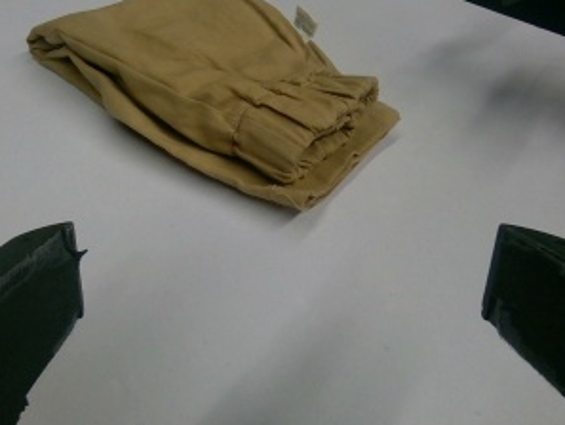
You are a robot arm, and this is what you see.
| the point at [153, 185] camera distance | 8 inches. |
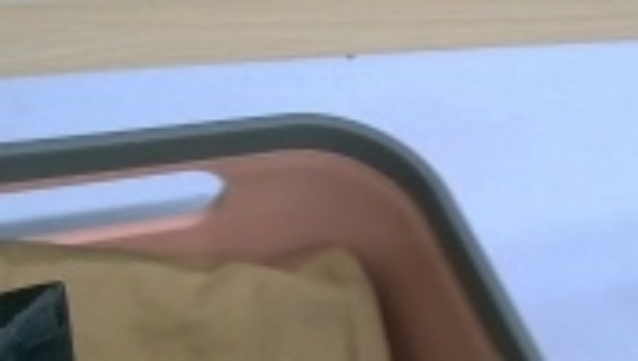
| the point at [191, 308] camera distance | 9 inches. |
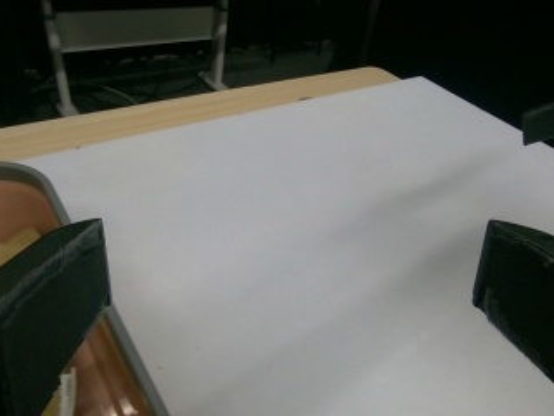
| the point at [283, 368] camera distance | 10 inches. |
